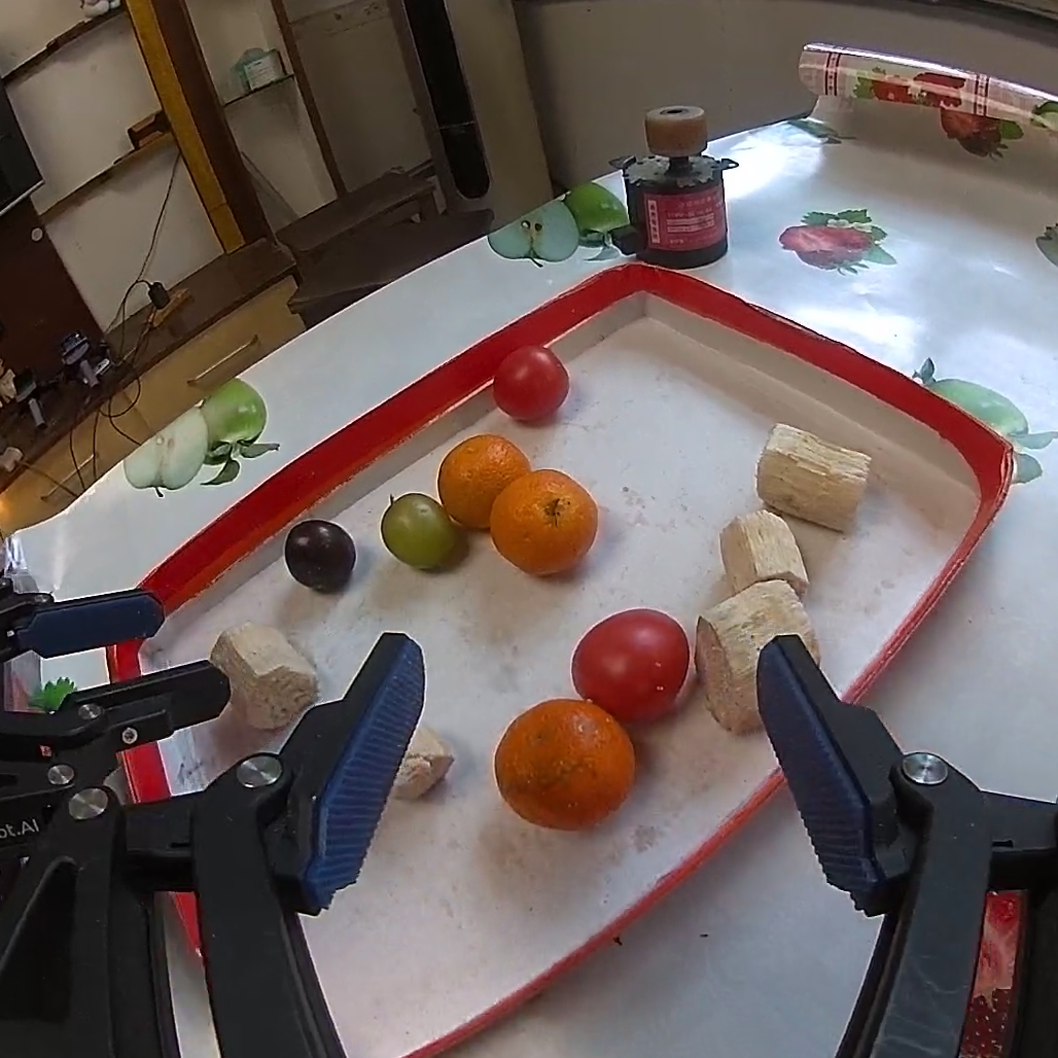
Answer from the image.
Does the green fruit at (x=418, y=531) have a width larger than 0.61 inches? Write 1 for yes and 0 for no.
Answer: 1
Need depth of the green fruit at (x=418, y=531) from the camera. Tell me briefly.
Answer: 8.7 inches, roughly.
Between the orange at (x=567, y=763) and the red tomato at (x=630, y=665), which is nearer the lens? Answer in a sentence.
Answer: Pretty sure it's the orange.
